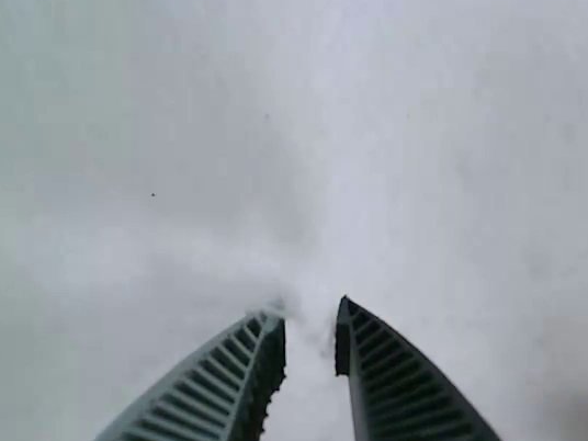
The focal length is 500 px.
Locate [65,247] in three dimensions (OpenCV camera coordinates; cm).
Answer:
(-7.2, 0.9, 16.0)

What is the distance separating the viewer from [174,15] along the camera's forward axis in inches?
5.53

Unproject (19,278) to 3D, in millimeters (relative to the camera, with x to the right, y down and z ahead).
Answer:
(-88, 19, 163)

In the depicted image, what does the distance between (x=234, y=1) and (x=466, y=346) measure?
13.2cm

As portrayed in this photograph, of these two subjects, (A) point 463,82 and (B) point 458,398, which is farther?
(A) point 463,82

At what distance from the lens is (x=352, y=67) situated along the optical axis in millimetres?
145

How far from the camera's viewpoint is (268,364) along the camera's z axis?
114 millimetres

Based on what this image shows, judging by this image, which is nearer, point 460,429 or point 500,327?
point 460,429

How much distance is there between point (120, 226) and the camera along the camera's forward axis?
0.519 feet

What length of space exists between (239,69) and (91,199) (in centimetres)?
6.0

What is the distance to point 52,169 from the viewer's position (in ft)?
0.501

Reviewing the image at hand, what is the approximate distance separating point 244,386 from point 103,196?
84mm

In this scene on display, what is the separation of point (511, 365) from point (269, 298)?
3.46 inches

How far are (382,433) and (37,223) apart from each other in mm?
124

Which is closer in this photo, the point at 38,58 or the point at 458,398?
the point at 458,398

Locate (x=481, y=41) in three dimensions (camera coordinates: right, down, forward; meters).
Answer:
(0.054, -0.052, 0.143)

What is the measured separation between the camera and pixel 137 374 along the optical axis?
17.3 cm

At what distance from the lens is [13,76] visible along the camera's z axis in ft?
0.475

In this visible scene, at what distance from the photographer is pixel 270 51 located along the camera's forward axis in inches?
5.64

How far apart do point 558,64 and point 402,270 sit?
0.077m

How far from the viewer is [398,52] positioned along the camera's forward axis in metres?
0.144
